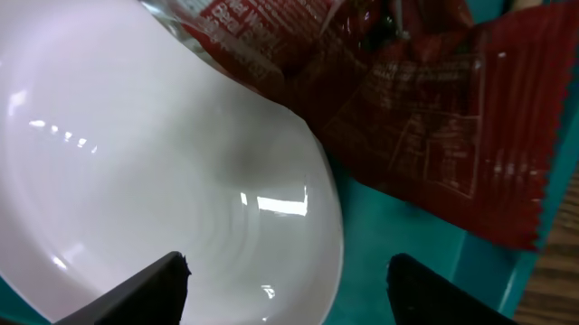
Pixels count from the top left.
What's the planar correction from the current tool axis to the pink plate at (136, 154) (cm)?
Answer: left by 6.6 centimetres, up by 2.1 centimetres
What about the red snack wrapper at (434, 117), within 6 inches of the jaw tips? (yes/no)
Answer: yes
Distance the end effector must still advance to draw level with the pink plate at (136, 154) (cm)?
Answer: approx. 4.4 centimetres
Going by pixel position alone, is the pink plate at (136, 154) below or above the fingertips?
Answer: above
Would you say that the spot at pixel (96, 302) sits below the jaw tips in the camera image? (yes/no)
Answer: yes
